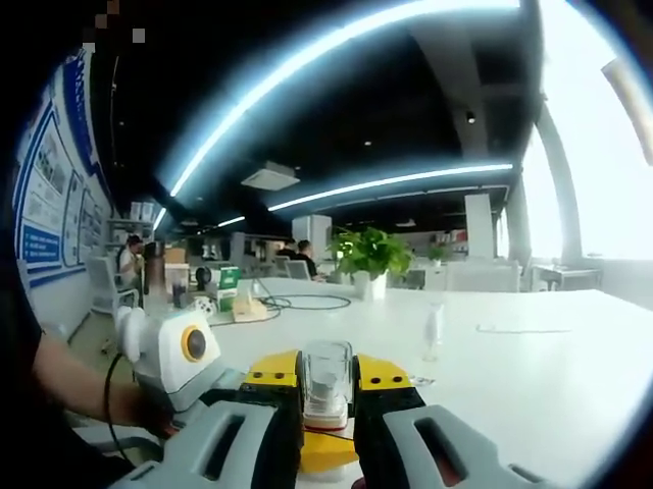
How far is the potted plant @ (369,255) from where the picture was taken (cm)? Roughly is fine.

87 centimetres.

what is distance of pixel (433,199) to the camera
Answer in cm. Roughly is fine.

480 centimetres.

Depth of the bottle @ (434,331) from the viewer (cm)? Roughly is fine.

26 centimetres.

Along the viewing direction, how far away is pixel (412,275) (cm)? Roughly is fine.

335 centimetres.

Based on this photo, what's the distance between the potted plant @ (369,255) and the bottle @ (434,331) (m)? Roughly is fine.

0.61 metres.

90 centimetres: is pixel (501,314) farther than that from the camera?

No.

